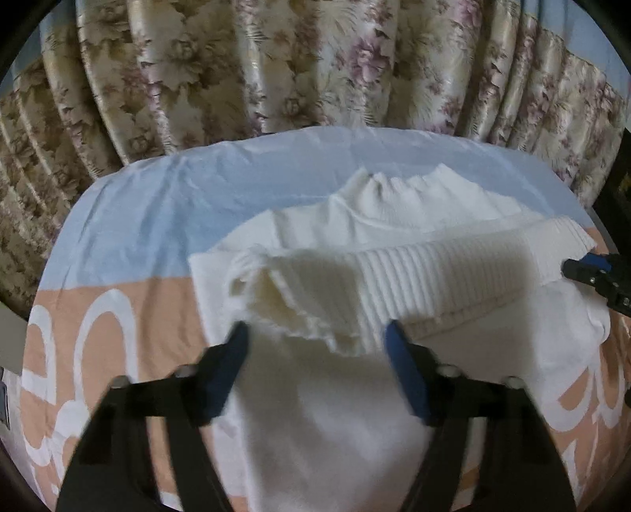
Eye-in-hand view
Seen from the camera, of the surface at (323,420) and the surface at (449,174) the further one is the surface at (449,174).
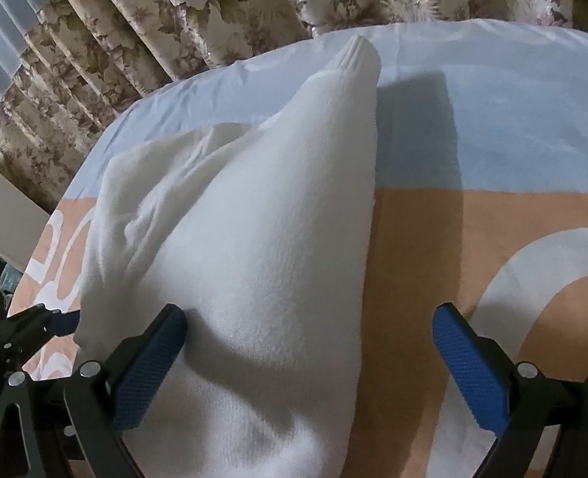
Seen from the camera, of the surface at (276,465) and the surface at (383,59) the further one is the surface at (383,59).
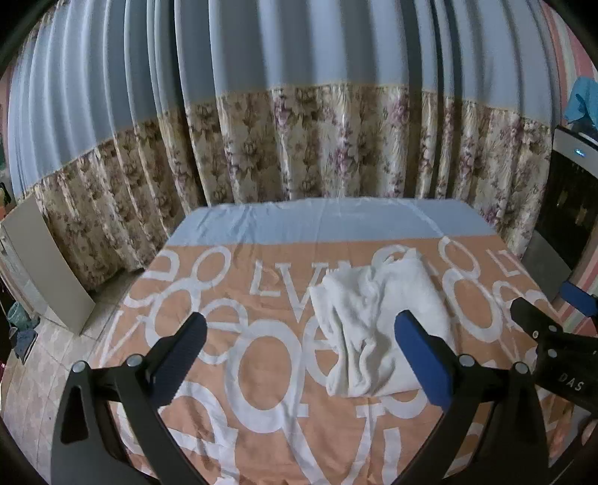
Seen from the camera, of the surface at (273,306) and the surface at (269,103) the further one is the surface at (269,103).
